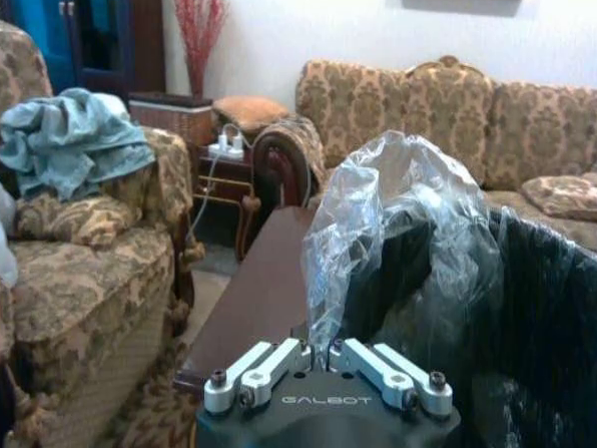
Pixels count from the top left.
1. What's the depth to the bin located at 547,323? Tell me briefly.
Estimated at 0.21 metres.
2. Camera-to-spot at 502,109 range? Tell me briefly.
2.08 metres from the camera.
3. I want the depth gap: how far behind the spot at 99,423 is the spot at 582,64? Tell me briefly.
About 1.20 metres.
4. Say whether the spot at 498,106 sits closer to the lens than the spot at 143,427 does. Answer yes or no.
No.
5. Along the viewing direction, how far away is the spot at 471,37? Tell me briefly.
Approximately 2.27 metres.
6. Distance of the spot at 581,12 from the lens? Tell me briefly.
About 2.14 metres from the camera.
